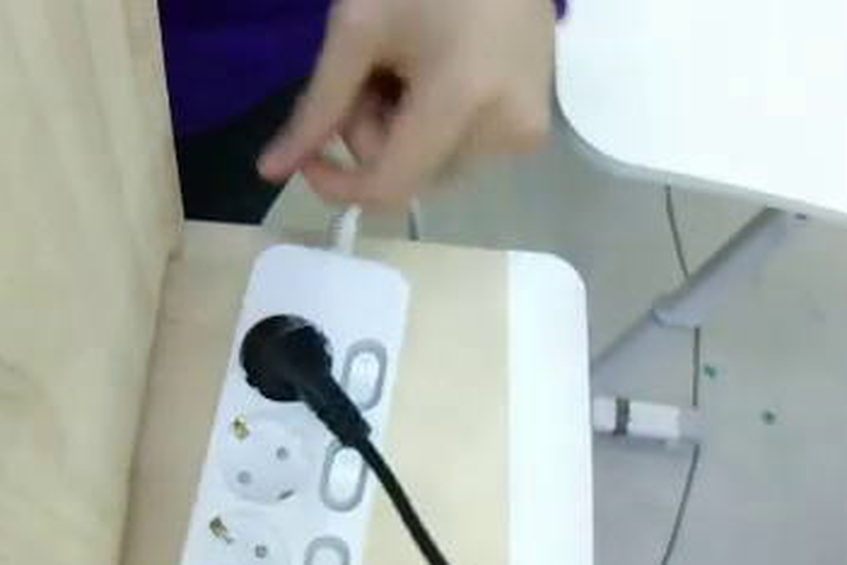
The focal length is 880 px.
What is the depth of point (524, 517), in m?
0.390
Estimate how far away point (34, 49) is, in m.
0.160
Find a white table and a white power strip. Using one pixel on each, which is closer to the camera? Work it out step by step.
White table: pixel (816, 25), depth ≈ 61.4 cm
White power strip: pixel (298, 534), depth ≈ 32.6 cm
Compare the depths: 32.6 < 61.4
Closer: white power strip
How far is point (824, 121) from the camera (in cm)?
58.1
